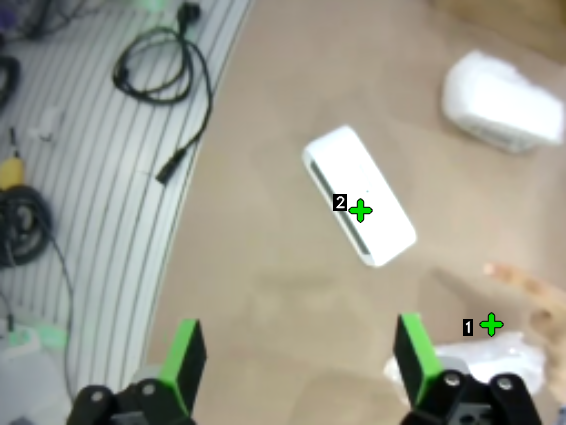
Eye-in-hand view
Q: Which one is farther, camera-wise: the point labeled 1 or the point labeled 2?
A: The point labeled 1
